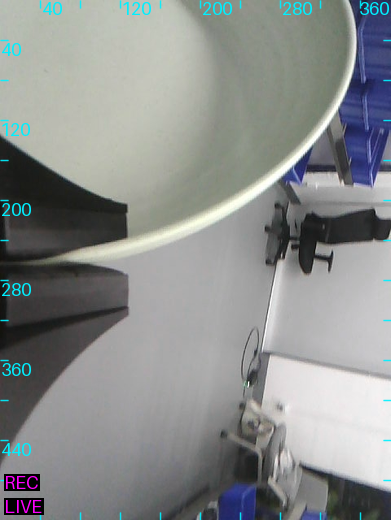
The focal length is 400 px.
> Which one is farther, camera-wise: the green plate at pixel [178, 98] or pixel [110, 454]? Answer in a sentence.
In terms of distance to the camera, between the green plate at pixel [178, 98] and pixel [110, 454] the larger belongs to pixel [110, 454].
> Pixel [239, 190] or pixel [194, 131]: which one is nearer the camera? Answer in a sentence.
From the camera's viewpoint, the closer of pixel [239, 190] and pixel [194, 131] is pixel [239, 190].
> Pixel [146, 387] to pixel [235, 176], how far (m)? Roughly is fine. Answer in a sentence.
The straight-line distance between pixel [146, 387] and pixel [235, 176] is 2.08 m.
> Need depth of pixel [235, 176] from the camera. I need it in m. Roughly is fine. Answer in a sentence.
Seen from the camera, pixel [235, 176] lies at a depth of 0.13 m.
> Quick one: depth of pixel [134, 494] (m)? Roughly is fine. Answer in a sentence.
Along the camera's viewing axis, pixel [134, 494] is 2.07 m out.
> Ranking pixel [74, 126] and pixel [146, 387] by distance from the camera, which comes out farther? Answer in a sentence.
Of the two, pixel [74, 126] and pixel [146, 387], the farther is pixel [146, 387].
